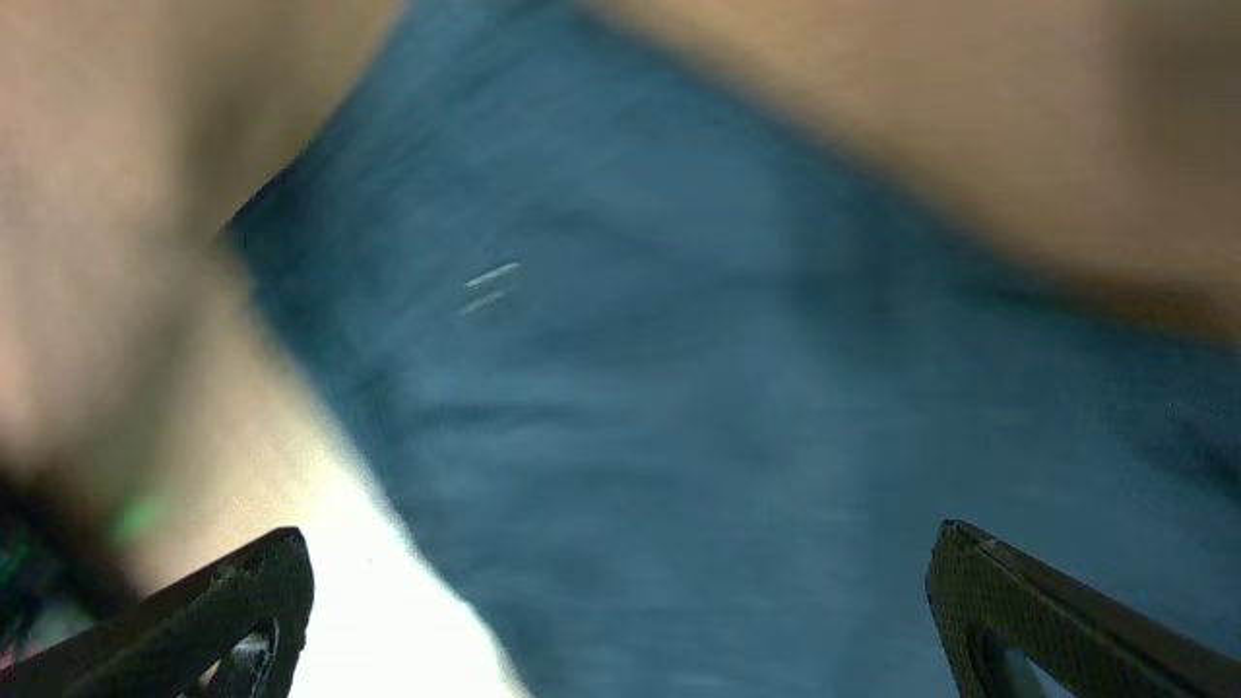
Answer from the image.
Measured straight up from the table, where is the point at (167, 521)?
About 0.0 cm
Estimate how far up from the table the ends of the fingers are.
About 19.3 cm
